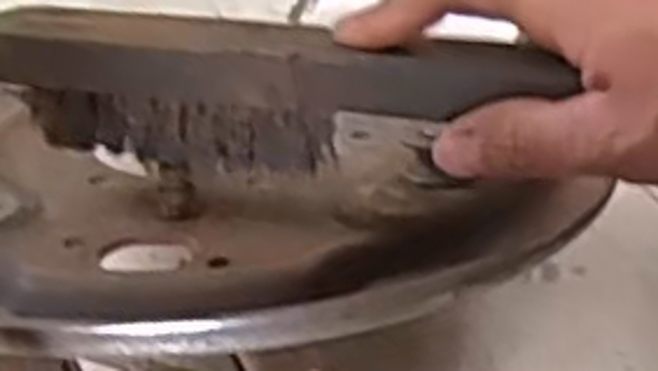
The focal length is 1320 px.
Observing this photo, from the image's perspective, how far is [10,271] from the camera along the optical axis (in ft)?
1.361

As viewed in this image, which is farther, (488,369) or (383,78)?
(488,369)

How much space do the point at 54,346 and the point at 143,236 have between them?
59mm

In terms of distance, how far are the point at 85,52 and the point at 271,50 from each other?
0.201 ft

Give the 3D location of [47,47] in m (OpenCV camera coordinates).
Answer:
(-0.087, -0.043, 0.420)

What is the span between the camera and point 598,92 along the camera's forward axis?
0.342 metres

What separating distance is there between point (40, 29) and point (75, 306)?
9.2 centimetres

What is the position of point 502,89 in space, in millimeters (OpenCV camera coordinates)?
(48, -27, 365)

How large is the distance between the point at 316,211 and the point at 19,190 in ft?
0.345

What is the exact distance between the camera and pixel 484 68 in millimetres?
370

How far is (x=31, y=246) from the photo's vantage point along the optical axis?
426mm

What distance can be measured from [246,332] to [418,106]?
0.080m

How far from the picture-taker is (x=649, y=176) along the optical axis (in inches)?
13.25

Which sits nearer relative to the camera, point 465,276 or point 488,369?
point 465,276

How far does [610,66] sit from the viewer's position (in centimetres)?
33.2

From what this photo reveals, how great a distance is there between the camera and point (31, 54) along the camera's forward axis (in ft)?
1.386

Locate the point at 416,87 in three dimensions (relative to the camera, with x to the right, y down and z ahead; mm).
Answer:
(25, -28, 379)

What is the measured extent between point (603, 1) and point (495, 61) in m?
0.042

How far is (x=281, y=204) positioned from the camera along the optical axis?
44.0 cm

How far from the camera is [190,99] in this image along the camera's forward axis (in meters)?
0.412
